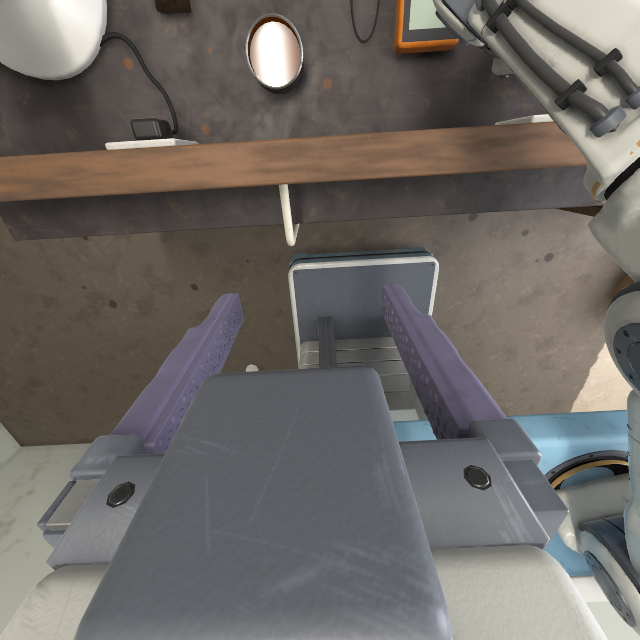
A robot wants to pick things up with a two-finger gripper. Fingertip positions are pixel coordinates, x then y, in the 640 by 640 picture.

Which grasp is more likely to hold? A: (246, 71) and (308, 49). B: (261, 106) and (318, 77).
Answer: A

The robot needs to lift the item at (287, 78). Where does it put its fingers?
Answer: [[248, 76], [306, 42]]

